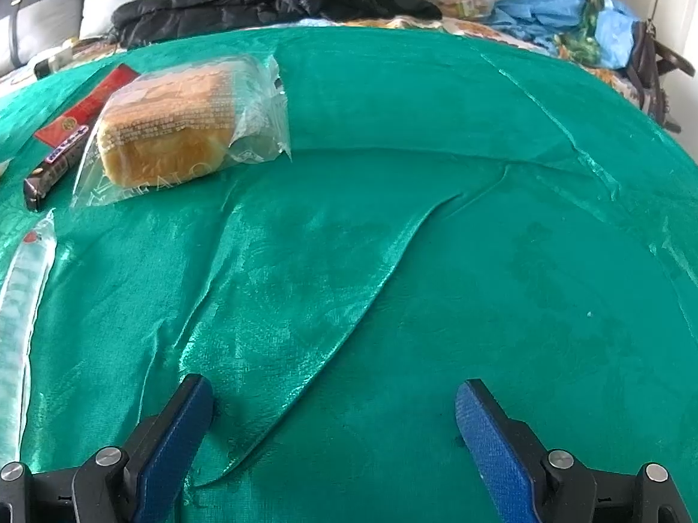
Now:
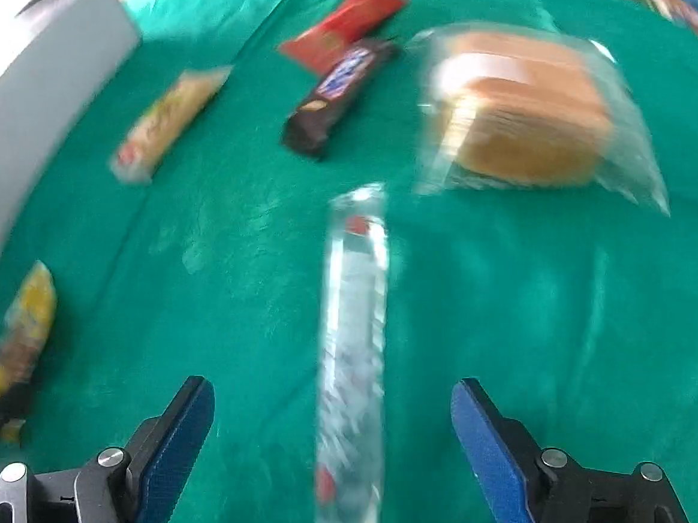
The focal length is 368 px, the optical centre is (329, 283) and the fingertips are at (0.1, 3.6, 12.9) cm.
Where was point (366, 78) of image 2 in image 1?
[81, 145]
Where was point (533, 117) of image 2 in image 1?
[142, 123]
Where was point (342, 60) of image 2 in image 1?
[70, 135]
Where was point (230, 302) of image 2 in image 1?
out of view
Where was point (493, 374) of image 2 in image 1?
[110, 332]
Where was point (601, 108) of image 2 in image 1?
[204, 94]
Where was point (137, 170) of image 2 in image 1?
out of view
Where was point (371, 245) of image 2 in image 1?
[37, 249]
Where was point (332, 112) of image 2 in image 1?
[49, 172]
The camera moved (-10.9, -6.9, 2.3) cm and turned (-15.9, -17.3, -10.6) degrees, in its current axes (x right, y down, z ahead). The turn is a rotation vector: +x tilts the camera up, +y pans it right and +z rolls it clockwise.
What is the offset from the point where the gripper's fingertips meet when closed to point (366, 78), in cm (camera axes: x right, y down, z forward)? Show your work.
Match in image 1: (81, 145)
Lens distortion: too large to triangulate
Estimated depth ≈ 18.7 cm
Right of the camera ≈ 2.1 cm
Down from the camera ≈ -11.8 cm
Offset = (right, down, depth) - fingertips = (2.1, -11.8, 18.7) - (0.1, 3.6, 12.9) = (2.0, -15.4, 5.8) cm
Between the fingers? no
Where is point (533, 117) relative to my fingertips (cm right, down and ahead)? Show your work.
Match in image 1: (142, 123)
Lens distortion: too large to triangulate
Estimated depth ≈ 11.9 cm
Right of the camera ≈ 8.1 cm
Down from the camera ≈ -6.6 cm
Offset = (right, down, depth) - fingertips = (8.1, -6.6, 11.9) - (0.1, 3.6, 12.9) = (8.0, -10.2, -1.0) cm
Between the fingers? no
